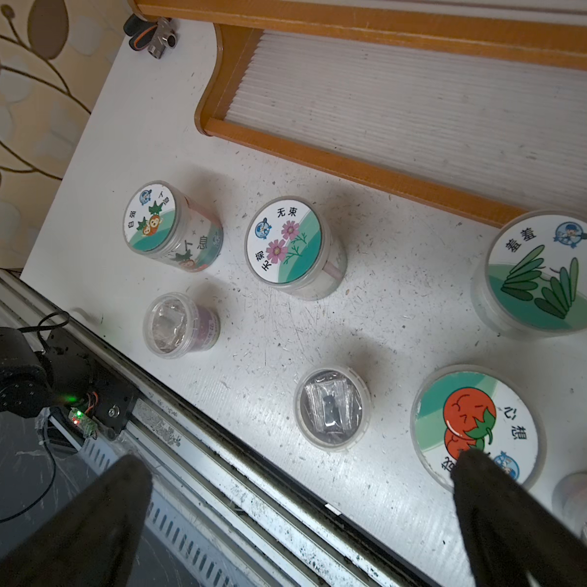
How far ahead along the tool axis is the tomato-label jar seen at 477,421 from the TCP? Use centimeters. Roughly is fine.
10 centimeters
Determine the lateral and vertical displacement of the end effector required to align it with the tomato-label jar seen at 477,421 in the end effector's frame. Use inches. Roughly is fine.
5 inches to the right / 4 inches down
